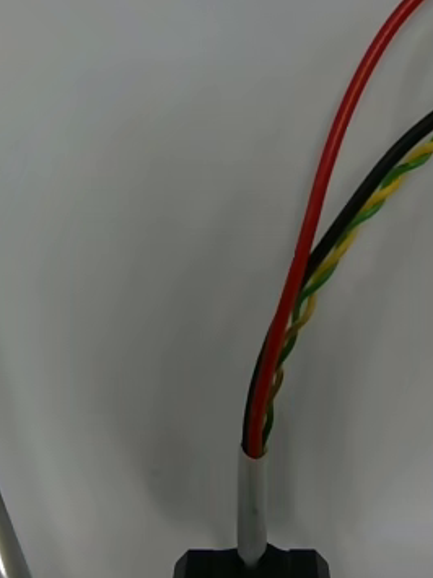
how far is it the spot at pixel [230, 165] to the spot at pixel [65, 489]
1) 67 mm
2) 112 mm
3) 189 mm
1
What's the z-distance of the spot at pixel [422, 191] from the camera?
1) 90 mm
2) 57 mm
1
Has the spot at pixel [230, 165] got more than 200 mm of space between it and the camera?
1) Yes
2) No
2
